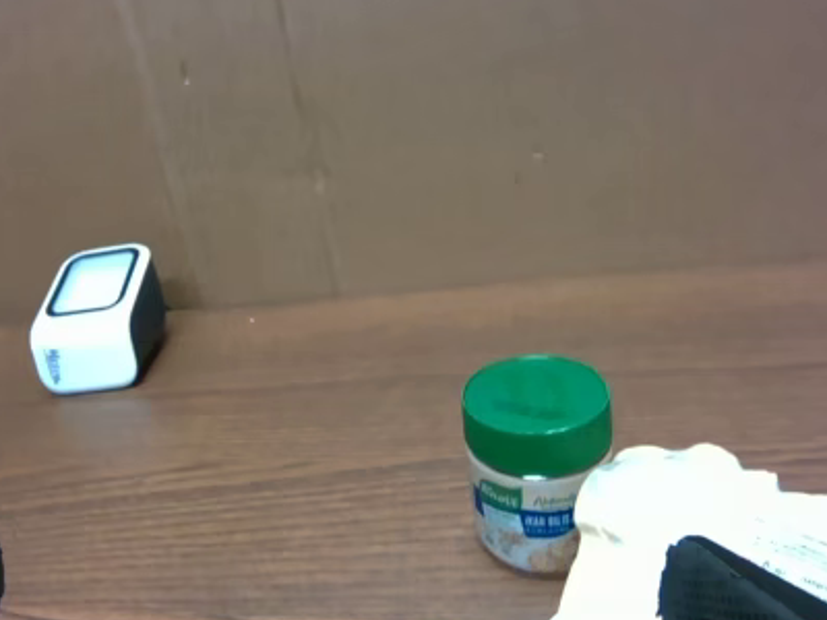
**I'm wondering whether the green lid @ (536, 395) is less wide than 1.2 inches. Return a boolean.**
False

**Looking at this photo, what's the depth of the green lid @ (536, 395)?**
It's about 304 millimetres away.

